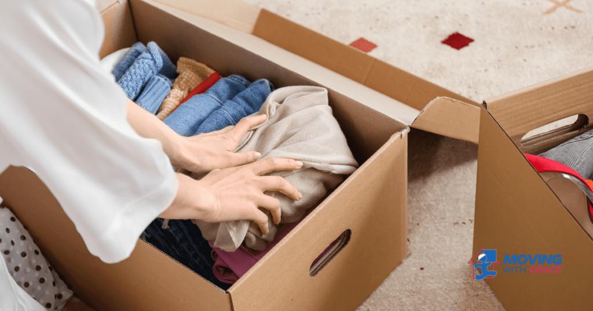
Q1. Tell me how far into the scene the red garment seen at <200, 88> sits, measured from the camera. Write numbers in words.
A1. One hundred twenty centimetres

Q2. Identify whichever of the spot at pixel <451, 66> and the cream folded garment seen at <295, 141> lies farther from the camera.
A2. The spot at pixel <451, 66>

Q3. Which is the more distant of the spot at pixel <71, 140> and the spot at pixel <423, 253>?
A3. The spot at pixel <423, 253>

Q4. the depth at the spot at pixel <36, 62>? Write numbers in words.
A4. Sixty-three centimetres

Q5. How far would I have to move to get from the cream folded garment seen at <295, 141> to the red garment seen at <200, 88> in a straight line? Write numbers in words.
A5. Twenty-eight centimetres

